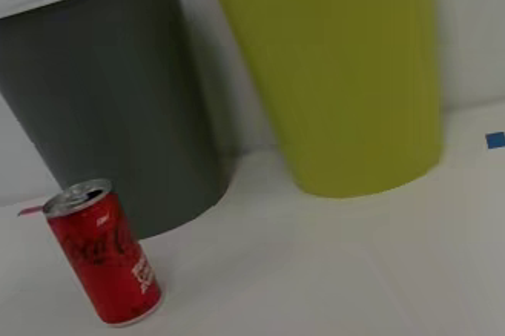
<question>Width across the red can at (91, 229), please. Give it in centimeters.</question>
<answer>4.8 centimeters.</answer>
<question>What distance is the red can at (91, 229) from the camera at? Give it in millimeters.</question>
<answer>426 millimeters.</answer>
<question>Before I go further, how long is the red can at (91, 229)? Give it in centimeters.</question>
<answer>11.3 centimeters.</answer>
